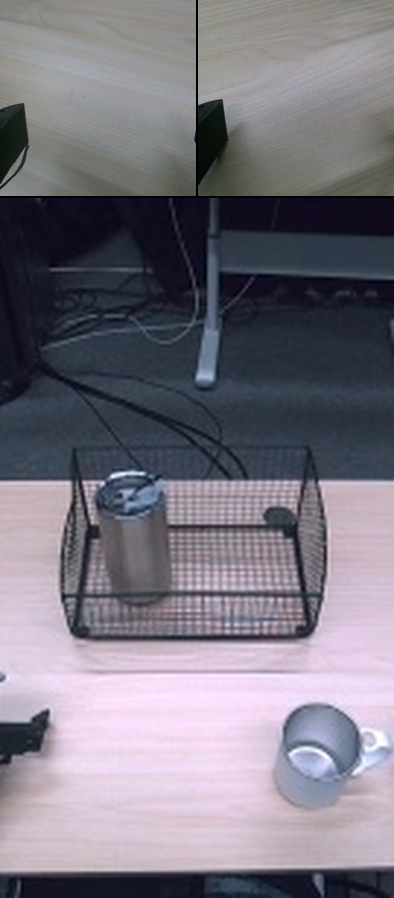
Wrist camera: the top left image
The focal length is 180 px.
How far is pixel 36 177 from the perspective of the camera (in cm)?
11.4

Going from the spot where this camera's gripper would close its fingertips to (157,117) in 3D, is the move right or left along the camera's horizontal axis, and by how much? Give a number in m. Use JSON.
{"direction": "right", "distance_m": 0.035}

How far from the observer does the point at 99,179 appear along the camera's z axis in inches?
4.34

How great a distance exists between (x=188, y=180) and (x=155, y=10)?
15.8 centimetres

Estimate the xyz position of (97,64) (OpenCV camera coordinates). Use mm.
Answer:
(0, -29, 155)

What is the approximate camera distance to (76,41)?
171 mm

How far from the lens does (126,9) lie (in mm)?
187

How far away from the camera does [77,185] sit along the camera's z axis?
110 mm

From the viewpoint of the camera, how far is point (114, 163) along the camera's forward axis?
0.11 meters

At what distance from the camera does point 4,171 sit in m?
0.07

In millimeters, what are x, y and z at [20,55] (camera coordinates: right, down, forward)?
(-74, -41, 169)

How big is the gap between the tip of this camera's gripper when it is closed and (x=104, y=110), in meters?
0.02

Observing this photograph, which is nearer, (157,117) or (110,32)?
(157,117)

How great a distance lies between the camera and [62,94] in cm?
14.3

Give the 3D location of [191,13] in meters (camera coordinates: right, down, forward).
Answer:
(0.092, -0.083, 0.175)

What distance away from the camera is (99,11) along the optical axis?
0.19 metres

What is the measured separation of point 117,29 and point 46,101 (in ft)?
0.32

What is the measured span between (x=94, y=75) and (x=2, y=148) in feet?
0.32

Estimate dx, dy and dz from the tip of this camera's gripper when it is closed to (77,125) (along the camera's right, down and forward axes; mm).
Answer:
(-22, 13, 16)

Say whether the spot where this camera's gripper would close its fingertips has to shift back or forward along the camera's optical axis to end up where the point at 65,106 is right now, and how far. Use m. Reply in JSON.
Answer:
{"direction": "forward", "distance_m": 0.025}

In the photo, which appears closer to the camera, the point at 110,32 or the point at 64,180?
the point at 64,180

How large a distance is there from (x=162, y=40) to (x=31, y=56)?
4.79 inches

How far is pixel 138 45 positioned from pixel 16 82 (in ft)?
0.37

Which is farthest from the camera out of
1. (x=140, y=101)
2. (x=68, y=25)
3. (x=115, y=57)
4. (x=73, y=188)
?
(x=68, y=25)

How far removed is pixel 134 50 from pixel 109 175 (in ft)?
0.35

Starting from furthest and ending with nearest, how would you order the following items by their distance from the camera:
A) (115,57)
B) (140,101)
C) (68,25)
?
(68,25)
(115,57)
(140,101)

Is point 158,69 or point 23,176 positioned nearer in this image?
point 23,176
